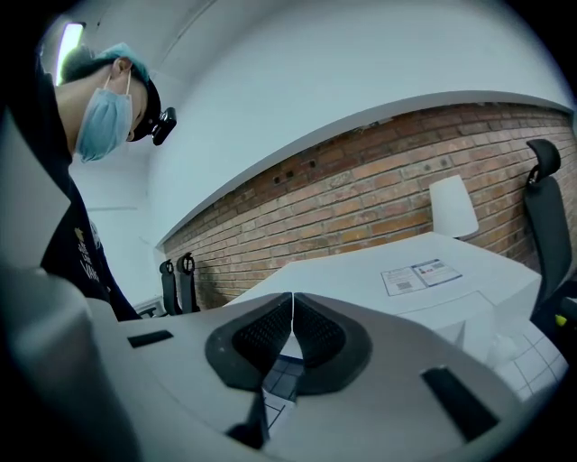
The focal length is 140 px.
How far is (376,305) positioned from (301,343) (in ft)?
0.288

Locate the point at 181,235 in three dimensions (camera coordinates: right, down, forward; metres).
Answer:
(-1.217, 0.100, 1.276)

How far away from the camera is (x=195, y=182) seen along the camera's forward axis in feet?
2.624

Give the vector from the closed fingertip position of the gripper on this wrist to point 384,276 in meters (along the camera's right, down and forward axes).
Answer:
(0.143, 0.019, 0.063)

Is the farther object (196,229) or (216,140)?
(196,229)

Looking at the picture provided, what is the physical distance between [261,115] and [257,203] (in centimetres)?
44.5

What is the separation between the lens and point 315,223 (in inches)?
23.56

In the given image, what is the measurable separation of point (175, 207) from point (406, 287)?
1.493 metres

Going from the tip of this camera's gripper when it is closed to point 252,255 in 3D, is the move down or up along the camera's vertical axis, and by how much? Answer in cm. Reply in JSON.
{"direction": "down", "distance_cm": 11.9}

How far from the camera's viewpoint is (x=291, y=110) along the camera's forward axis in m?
0.450

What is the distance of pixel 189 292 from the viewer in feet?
2.718

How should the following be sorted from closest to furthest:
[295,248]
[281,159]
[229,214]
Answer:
[281,159], [295,248], [229,214]

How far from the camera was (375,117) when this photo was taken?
37.6cm

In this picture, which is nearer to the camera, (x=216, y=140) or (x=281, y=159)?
(x=281, y=159)

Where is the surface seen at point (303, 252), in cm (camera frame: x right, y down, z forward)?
(5.8, 11.9, 63.7)

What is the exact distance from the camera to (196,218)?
1.061 meters

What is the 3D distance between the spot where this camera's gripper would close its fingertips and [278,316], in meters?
0.024

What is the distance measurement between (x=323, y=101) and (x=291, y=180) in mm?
358

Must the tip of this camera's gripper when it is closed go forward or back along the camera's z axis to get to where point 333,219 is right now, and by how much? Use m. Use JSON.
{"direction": "forward", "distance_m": 0.457}

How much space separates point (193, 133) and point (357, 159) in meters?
1.174

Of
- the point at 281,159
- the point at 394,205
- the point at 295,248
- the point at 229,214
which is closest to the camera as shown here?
the point at 394,205

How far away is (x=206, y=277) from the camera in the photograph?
110.0 centimetres

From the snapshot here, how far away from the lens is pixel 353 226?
52.7cm

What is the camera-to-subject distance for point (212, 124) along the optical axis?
27.11 inches

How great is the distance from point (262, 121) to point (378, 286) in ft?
2.303

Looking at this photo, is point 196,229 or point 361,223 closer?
point 361,223

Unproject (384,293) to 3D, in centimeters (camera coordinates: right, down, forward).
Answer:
(10.9, 7.8, 13.1)
